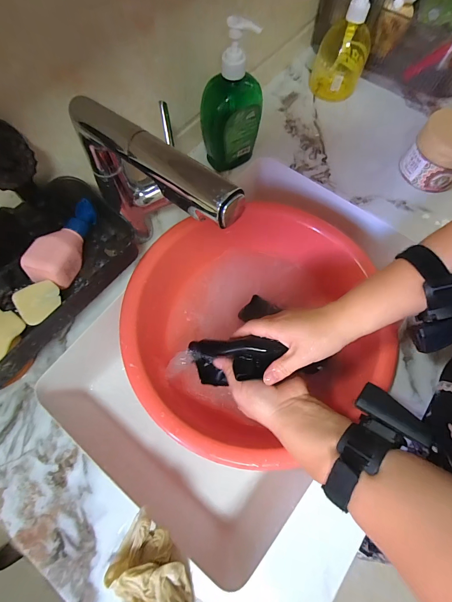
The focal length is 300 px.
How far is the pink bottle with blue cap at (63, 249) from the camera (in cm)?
33.5
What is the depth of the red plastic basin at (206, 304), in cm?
44.3
